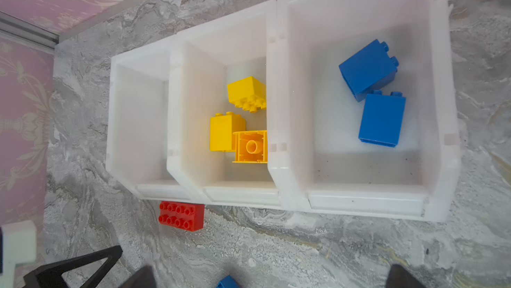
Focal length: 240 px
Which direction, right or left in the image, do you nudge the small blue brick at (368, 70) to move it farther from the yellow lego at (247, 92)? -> right
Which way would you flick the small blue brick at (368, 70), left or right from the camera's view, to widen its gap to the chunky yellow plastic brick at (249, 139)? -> right
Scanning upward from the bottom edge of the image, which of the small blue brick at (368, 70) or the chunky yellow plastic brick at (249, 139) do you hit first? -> the chunky yellow plastic brick
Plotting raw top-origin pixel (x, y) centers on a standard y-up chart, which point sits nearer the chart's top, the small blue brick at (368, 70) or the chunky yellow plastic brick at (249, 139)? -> the chunky yellow plastic brick
